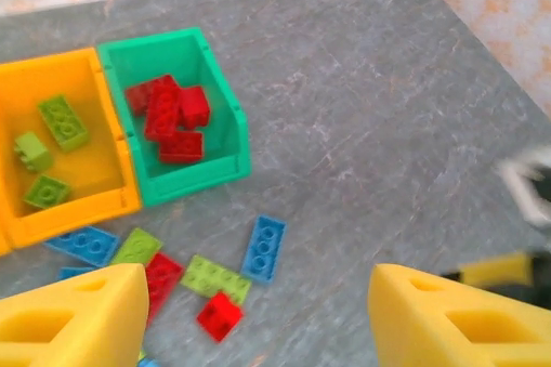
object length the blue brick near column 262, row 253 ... 6.7 centimetres.
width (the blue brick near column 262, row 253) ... 3.2 centimetres.
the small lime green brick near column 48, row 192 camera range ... 42.9 centimetres.
